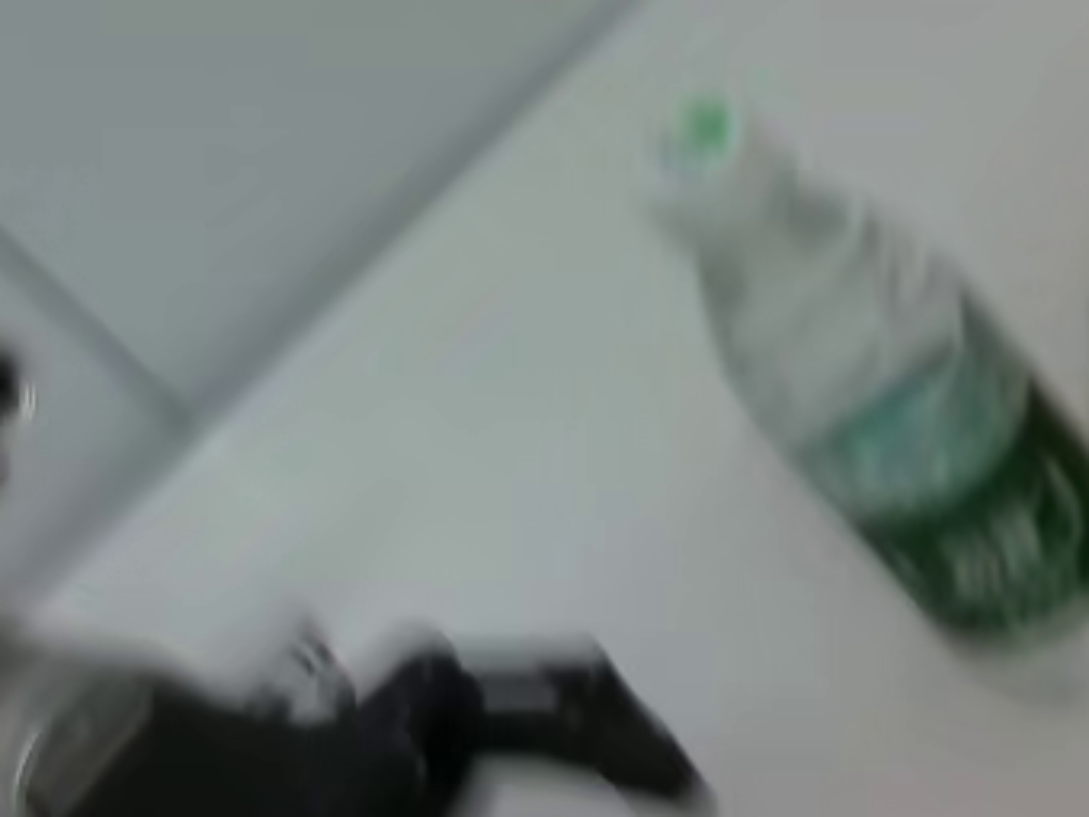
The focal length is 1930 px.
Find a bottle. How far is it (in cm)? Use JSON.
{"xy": [879, 376], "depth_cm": 43.5}
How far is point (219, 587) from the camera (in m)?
0.803
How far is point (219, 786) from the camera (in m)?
0.420
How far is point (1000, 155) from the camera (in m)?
0.676
